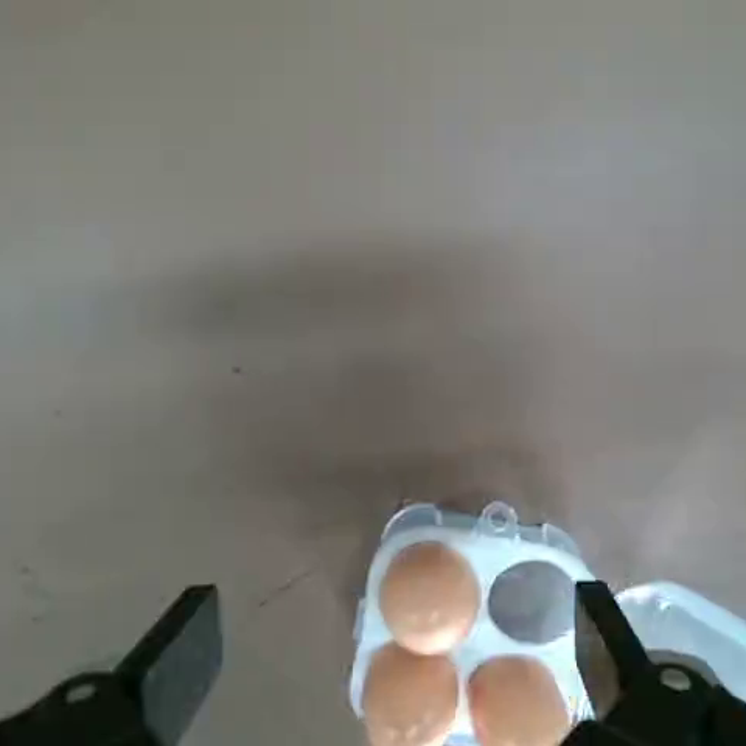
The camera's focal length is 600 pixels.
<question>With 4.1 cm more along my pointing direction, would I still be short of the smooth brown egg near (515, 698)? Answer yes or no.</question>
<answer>yes</answer>
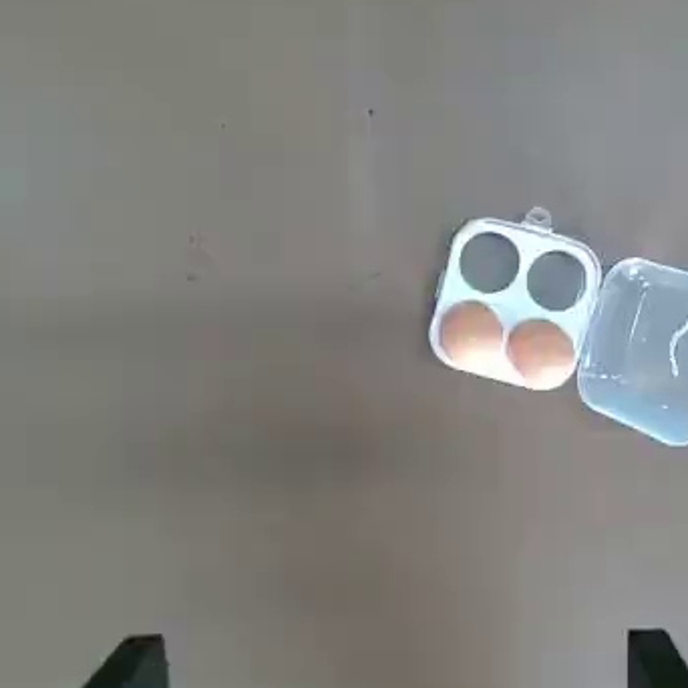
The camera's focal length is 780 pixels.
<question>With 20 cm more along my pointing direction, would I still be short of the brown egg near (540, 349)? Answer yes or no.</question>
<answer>yes</answer>
